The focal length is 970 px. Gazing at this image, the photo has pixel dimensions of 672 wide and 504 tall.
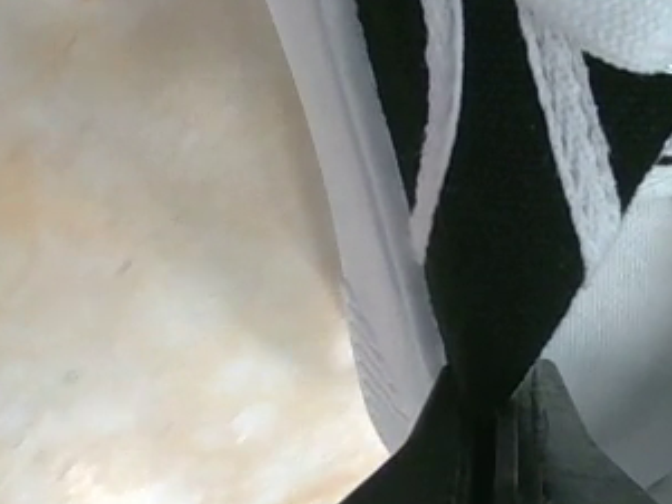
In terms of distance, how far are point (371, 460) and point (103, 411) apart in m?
0.069

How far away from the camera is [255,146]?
19.5cm

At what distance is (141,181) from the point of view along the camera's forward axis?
19.3 cm

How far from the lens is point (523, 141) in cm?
10.3

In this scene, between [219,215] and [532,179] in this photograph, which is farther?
[219,215]

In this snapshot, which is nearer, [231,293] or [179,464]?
[231,293]

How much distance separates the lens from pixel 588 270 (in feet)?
0.343

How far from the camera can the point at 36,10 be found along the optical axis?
0.171 metres

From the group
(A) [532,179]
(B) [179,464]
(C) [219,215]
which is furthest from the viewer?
(B) [179,464]

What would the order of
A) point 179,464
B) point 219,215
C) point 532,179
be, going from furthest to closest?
point 179,464 → point 219,215 → point 532,179

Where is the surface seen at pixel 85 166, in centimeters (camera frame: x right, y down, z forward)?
(-4.5, -1.6, 18.8)

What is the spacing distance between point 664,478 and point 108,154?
118mm

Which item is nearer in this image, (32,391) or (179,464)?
(32,391)

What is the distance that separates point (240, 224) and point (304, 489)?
83 millimetres

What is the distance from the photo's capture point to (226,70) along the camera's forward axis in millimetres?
185

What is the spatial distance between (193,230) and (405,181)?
93 millimetres

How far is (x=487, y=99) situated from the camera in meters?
0.103

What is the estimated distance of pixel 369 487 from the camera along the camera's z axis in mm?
95

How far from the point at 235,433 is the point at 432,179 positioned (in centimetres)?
13.9

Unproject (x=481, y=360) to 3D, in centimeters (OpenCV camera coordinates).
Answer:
(1.7, 1.3, 11.2)

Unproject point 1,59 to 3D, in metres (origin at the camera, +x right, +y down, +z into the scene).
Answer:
(-0.055, -0.033, 0.174)

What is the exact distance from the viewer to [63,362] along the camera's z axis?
211 mm
